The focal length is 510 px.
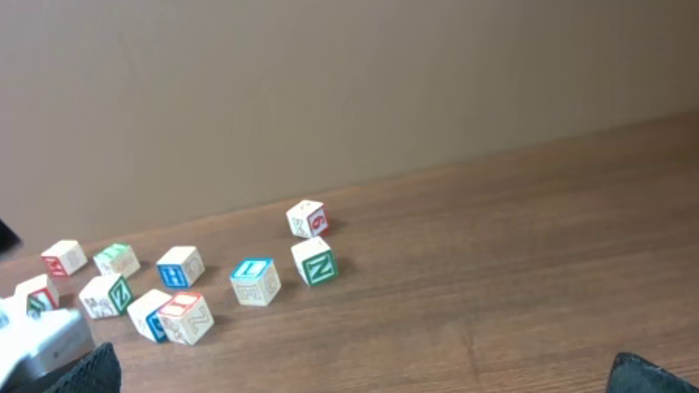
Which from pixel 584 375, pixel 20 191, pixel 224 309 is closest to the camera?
pixel 584 375

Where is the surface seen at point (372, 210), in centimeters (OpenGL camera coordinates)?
(2.5, -1.5, -56.6)

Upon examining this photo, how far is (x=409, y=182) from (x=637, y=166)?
0.811 feet

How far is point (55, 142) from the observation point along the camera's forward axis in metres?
0.621

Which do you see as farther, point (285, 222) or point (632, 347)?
point (285, 222)

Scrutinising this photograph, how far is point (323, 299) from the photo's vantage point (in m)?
0.437

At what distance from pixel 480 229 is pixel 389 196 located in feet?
0.452

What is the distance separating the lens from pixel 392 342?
37.0 centimetres

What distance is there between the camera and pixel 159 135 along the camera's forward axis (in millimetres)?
620

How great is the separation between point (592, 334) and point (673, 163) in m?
0.274

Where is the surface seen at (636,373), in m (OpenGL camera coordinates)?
(0.049, -0.030, -0.084)

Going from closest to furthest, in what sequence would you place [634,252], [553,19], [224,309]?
[634,252]
[224,309]
[553,19]

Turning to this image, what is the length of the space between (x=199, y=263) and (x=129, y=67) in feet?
0.811

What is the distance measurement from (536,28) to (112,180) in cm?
54.9

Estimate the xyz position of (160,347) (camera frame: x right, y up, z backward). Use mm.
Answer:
(-159, -127, -428)

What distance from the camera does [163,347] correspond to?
16.83 inches

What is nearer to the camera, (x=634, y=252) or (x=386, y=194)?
(x=634, y=252)

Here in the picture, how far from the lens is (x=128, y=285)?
0.500 meters

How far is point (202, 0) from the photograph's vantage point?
21.83 inches

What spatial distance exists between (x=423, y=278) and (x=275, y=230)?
0.210 meters

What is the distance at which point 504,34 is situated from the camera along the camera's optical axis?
0.574 m

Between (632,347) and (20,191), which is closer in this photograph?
(632,347)

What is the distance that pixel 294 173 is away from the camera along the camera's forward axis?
643mm
